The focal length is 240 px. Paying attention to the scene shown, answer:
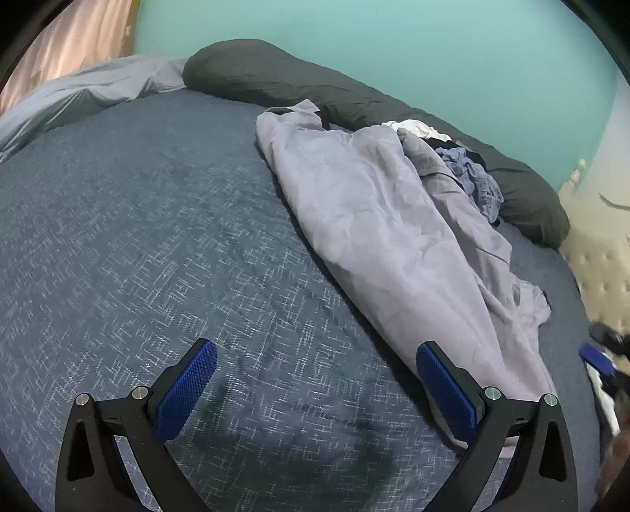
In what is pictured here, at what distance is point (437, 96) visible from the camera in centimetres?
77.8

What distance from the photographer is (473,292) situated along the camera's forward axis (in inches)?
7.81

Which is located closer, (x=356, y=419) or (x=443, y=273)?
(x=356, y=419)

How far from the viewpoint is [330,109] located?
2.330 feet

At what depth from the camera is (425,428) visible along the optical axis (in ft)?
0.584

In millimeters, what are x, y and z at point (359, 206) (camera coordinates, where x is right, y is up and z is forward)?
(49, 69, 272)

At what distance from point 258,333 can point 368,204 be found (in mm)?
185

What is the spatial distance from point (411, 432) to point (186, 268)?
266 millimetres

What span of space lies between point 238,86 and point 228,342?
0.912 metres

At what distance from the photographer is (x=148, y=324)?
16.4 cm

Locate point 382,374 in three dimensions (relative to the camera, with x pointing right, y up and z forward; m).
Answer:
(0.062, -0.103, 0.209)

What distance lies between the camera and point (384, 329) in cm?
21.4

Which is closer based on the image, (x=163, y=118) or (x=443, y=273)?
(x=443, y=273)

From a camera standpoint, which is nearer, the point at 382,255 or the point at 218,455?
the point at 218,455

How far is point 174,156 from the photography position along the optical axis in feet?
1.124

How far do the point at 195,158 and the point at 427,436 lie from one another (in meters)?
0.505

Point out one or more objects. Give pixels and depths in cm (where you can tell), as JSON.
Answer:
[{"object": "cream tufted headboard", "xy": [599, 268]}, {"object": "dark blue bedspread", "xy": [138, 236], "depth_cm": 21.4}, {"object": "long dark grey pillow", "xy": [354, 99], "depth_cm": 70.7}, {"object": "crumpled lilac-grey garment", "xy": [394, 221]}, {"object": "grey sheet", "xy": [79, 95]}]

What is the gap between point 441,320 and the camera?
0.184 m
